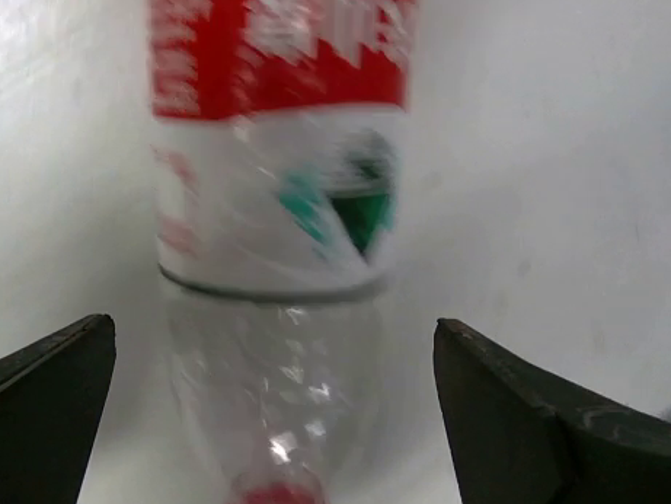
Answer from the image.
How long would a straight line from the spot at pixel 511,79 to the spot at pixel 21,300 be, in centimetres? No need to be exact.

17 cm

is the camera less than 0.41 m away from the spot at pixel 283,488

yes

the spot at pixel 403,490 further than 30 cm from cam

no

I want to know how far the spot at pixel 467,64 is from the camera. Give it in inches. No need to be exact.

7 in

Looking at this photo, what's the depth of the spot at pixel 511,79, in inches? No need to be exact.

8 in

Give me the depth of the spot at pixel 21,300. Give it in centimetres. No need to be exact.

16 cm

